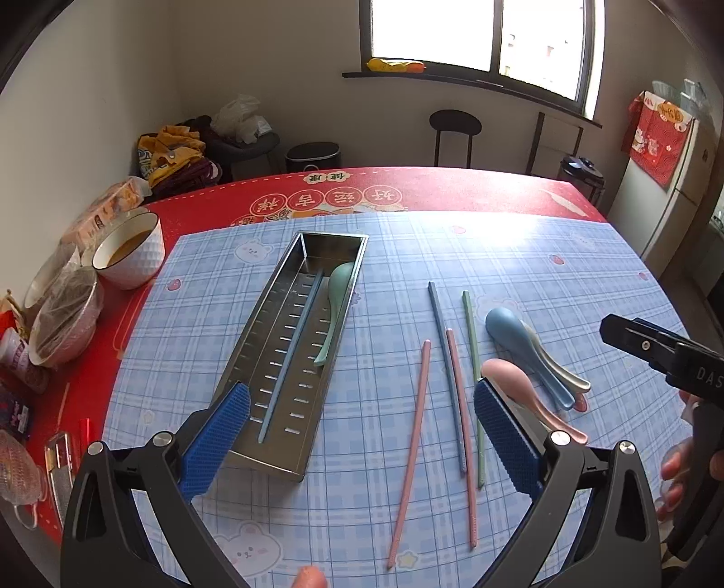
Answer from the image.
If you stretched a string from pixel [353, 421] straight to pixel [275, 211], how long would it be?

0.39 meters

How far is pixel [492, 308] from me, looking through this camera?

0.32 meters

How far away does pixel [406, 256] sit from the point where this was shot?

0.38 meters

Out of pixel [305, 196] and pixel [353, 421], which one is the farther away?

pixel [305, 196]

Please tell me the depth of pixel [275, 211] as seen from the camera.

0.47 meters

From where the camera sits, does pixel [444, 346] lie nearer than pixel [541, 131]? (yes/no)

yes

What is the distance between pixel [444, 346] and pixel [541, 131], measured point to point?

1.56 meters

